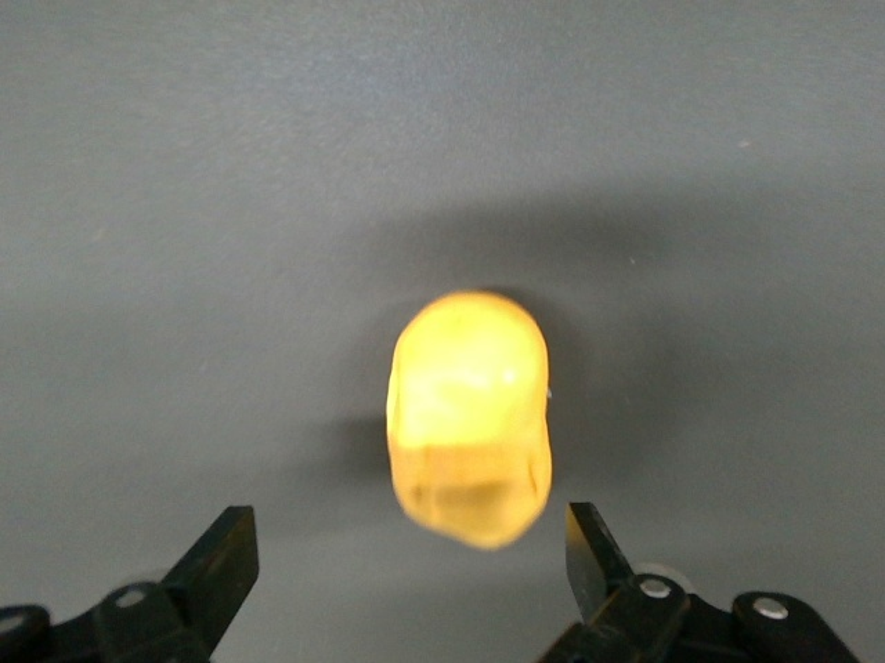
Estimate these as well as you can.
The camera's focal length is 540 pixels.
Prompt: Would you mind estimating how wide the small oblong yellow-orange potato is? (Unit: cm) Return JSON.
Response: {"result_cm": 5.2}

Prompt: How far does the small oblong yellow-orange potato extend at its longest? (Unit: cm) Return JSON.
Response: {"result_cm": 8.6}

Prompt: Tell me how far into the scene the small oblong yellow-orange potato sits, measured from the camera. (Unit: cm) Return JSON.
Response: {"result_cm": 17.0}

